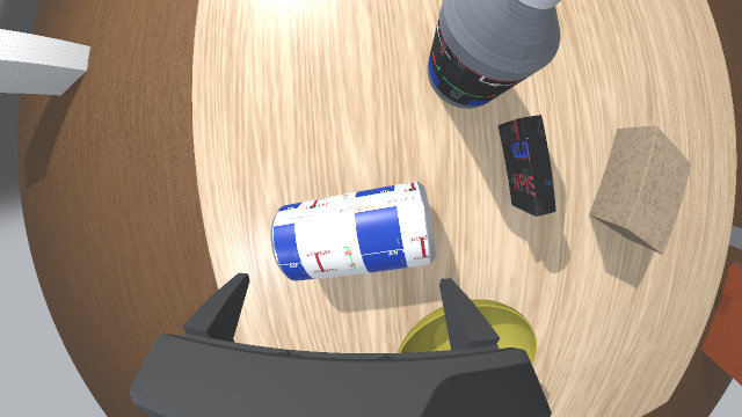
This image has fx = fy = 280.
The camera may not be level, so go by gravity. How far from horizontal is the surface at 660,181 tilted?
about 0°
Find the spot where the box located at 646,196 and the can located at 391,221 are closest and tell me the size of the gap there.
about 174mm
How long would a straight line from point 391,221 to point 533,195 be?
about 109mm
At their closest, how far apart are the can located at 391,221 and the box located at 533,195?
about 80mm
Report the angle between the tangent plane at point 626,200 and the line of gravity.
about 0°
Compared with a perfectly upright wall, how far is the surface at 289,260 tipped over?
about 81°
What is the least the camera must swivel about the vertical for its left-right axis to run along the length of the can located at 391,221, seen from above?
about 11°
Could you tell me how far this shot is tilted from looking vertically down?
about 12°
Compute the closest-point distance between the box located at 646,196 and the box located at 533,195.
about 77mm
